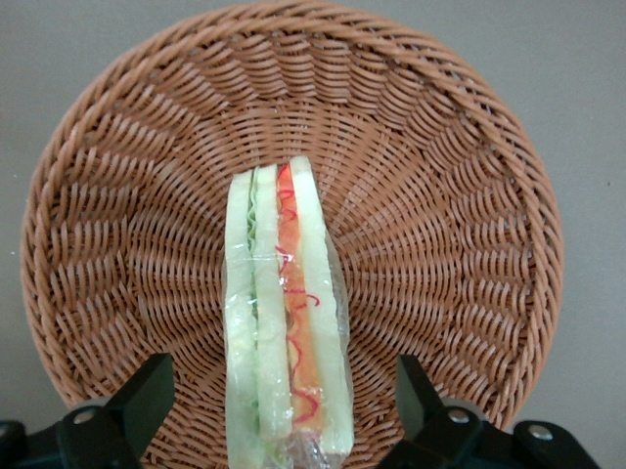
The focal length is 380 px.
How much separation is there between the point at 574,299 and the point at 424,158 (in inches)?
5.85

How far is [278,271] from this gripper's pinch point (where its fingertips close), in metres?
0.04

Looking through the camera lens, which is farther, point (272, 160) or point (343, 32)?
point (272, 160)

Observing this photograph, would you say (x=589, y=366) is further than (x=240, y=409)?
Yes

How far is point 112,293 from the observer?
0.802ft

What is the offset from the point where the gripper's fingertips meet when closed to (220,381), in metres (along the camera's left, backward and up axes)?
(0.053, -0.095, -0.045)

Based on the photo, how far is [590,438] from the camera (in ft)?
0.92

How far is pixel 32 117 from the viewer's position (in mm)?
245

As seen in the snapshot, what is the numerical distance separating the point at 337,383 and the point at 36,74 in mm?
263

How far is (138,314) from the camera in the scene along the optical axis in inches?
10.09

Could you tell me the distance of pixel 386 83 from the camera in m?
0.20

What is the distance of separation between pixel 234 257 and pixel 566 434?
0.14 m

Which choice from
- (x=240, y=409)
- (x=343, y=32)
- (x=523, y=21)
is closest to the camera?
(x=240, y=409)

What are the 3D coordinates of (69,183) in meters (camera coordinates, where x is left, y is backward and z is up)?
(0.134, -0.205, 0.031)

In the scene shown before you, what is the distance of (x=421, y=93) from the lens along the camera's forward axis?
7.84 inches

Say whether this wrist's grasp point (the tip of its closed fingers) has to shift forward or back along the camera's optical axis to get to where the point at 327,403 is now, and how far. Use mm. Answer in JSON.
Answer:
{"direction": "back", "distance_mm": 19}

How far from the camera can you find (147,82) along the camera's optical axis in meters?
0.20

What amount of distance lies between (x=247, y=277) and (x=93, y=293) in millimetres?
124

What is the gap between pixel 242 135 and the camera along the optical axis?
0.23 metres

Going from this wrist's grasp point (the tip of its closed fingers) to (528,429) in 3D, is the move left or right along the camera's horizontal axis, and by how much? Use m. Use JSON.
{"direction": "right", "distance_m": 0.067}

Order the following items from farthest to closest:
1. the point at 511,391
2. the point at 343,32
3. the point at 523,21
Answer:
the point at 523,21 > the point at 511,391 > the point at 343,32

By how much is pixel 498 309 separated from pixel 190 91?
0.22m

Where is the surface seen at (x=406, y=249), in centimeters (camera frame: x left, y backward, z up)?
(-5.7, -23.8, -0.6)

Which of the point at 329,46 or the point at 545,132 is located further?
the point at 545,132

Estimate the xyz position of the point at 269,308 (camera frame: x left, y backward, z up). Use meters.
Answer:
(0.020, -0.161, -0.029)

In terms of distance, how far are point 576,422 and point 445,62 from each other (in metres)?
0.27

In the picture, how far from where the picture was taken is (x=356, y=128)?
0.757 feet
